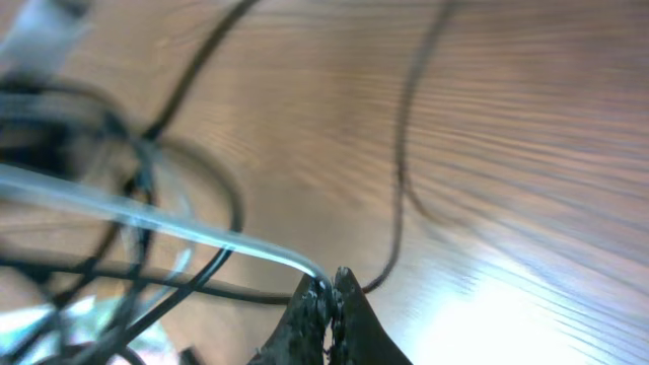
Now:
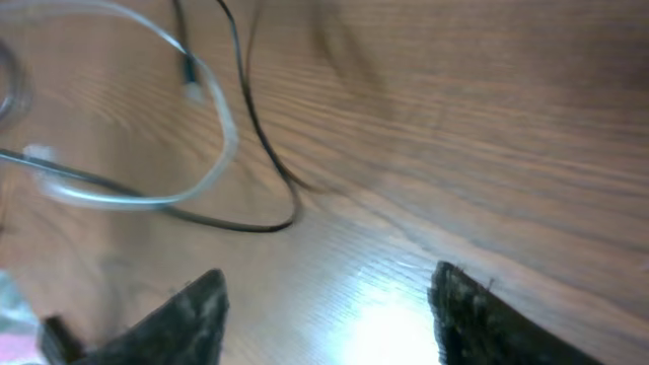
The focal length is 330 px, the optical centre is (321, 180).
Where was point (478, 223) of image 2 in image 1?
out of view
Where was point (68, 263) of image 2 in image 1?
[200, 298]
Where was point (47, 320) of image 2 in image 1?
[183, 352]
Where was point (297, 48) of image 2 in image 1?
[490, 73]
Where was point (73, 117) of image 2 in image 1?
[200, 155]
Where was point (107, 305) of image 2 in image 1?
[244, 348]
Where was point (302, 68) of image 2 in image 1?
[501, 98]
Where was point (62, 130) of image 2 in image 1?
[189, 167]
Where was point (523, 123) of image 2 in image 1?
out of view
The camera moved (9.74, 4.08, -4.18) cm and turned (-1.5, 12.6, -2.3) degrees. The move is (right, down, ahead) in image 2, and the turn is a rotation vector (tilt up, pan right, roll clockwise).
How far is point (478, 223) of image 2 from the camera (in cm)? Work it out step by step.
Same point in image 1: out of view, so can't triangulate
Depth ≈ 22.0 cm
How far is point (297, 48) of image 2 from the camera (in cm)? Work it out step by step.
Same point in image 1: (490, 73)
Lens distortion: small
Corrected for the turn = (490, 73) rotated by (1.5, -12.6, 2.3) degrees = (411, 78)
Shift in x = 411 - 297 = 114 px
Pixels from centre = 411 - 321 = 90 px
Depth = (focal length · move right - pixels from centre · move ahead) / shift = (330 · 9.74 - 90 · (-4.18)) / 114 = (3214.2 - (-376.2)) / 114 = 3590.4 / 114 = 31.5 cm
